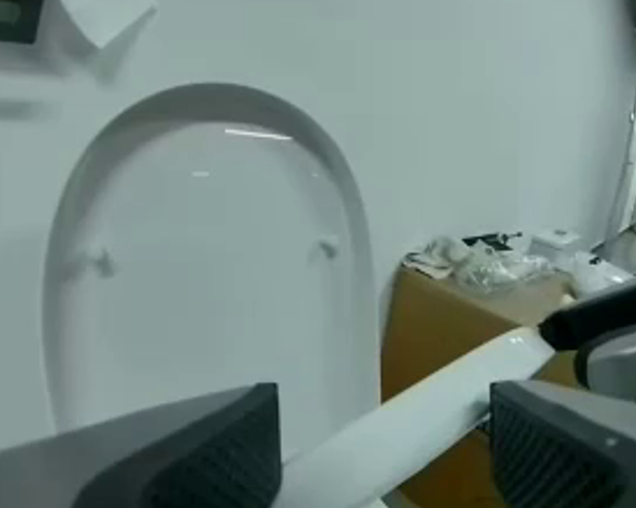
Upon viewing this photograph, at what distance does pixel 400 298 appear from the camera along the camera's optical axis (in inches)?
33.99

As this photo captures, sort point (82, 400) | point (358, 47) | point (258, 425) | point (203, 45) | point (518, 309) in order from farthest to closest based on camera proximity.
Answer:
1. point (518, 309)
2. point (358, 47)
3. point (203, 45)
4. point (82, 400)
5. point (258, 425)

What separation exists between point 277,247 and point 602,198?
332.1 centimetres

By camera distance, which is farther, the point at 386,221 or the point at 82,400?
the point at 386,221

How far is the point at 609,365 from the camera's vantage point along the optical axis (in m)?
0.111

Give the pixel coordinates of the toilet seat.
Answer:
(405, 437)

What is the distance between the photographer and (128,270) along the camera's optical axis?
0.336 meters

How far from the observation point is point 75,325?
1.036 ft

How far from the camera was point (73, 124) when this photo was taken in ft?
1.300

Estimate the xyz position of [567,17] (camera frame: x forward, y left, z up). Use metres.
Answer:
(1.085, -1.066, 1.050)

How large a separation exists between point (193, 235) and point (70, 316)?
0.471 ft

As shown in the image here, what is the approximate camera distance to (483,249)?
892 millimetres

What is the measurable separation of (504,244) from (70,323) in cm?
107.7

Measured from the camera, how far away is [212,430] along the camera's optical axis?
0.071 m

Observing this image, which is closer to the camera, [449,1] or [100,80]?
[100,80]

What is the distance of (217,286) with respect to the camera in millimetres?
389

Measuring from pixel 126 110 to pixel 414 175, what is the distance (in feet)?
2.181

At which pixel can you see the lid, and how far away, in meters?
(207,249), 0.376 meters

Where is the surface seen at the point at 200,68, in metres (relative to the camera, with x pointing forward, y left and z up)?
(0.461, 0.175, 0.259)
